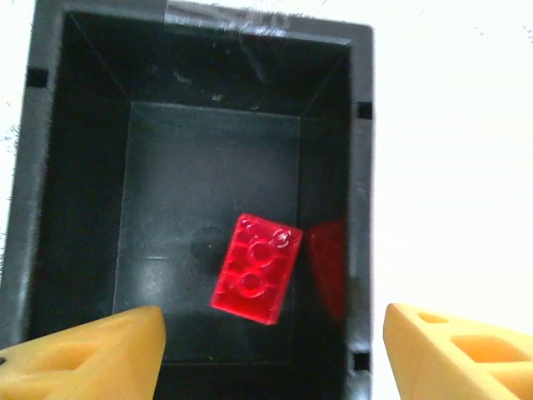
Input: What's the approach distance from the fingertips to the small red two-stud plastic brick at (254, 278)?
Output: Roughly 5.3 cm
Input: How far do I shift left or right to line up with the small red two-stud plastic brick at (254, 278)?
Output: 0.9 cm to the left
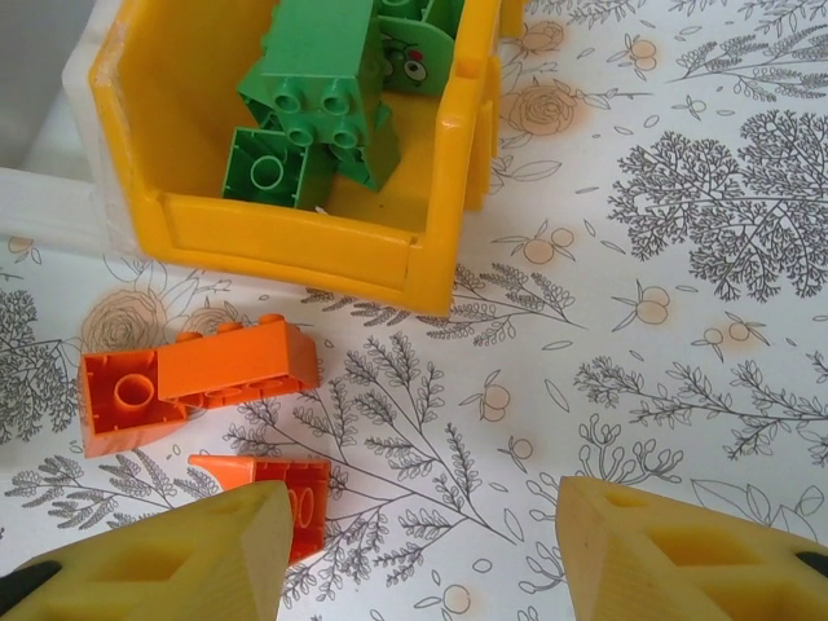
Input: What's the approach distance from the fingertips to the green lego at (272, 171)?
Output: Roughly 13.1 cm
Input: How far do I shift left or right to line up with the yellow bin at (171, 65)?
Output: 8.6 cm to the left
